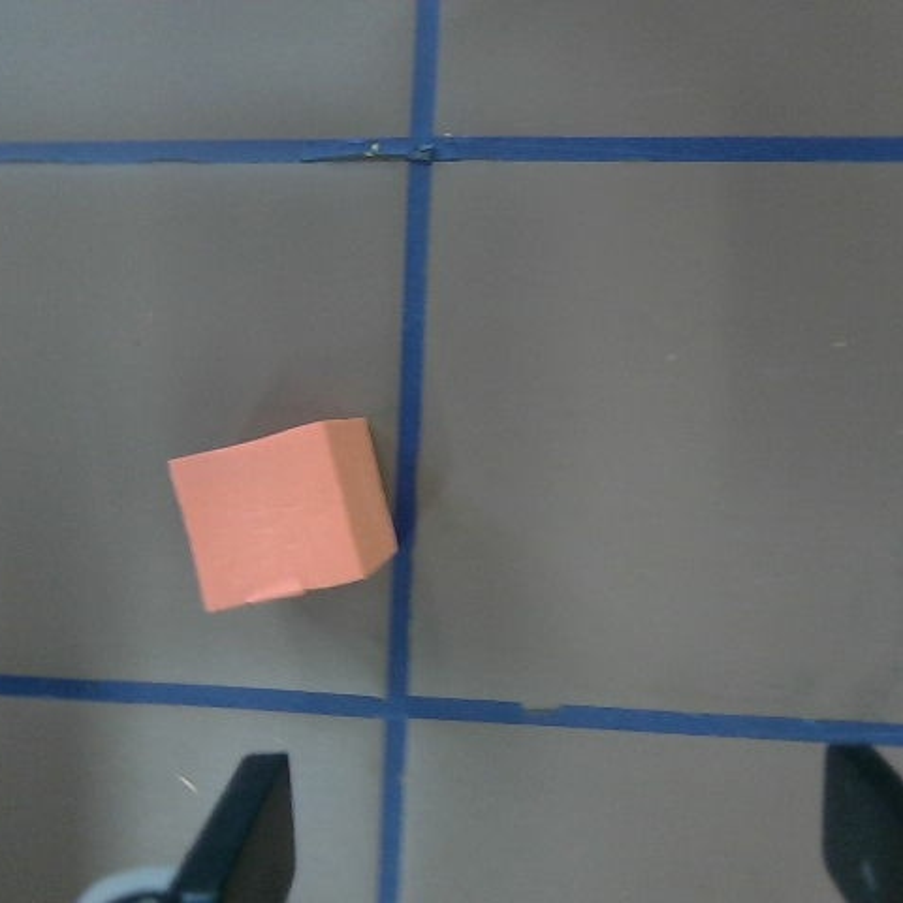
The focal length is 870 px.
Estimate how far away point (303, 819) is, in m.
0.387
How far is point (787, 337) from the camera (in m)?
0.356
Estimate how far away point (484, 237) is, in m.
0.364
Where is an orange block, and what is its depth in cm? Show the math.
Location: (285, 508)
Opposite edges: (188, 538), (382, 490)
Span in pixels = sqrt((382 - 188)**2 + (538 - 490)**2) = 200 px
True span ~ 7.8 cm
Depth = focal length * true span / span in pixels = 870 * 7.8 / 200 = 33.9 cm
